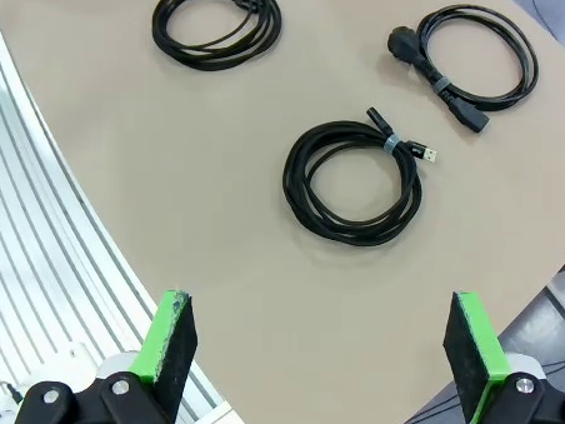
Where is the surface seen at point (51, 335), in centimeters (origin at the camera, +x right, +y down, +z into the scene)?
(-33.2, 17.5, 57.1)

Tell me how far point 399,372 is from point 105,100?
44.8cm

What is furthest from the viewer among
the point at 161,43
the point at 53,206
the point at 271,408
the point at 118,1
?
the point at 53,206

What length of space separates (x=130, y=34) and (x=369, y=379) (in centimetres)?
50.0

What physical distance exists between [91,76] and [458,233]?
1.547 ft

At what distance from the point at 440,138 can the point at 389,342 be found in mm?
225

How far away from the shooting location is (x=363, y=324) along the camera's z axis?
16.34 inches

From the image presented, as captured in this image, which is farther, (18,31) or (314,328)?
(18,31)

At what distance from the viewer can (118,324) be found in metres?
0.573

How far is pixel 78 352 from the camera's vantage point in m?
0.548

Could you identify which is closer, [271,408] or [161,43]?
[271,408]

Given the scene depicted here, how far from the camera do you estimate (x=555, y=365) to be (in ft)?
3.965

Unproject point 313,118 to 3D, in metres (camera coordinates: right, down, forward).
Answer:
(0.033, -0.102, 0.482)

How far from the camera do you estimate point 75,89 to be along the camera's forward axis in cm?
51.7

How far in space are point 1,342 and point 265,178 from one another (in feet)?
1.582

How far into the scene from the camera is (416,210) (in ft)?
1.419

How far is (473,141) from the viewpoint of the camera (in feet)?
1.523

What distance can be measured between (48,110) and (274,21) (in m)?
0.305

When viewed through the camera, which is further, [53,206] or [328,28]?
[53,206]

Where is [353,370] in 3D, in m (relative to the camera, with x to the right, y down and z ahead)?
(0.066, 0.150, 0.403)

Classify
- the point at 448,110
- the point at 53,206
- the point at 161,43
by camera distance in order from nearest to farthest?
the point at 448,110 < the point at 161,43 < the point at 53,206

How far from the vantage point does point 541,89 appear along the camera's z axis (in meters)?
0.480

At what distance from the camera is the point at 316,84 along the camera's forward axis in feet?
1.621
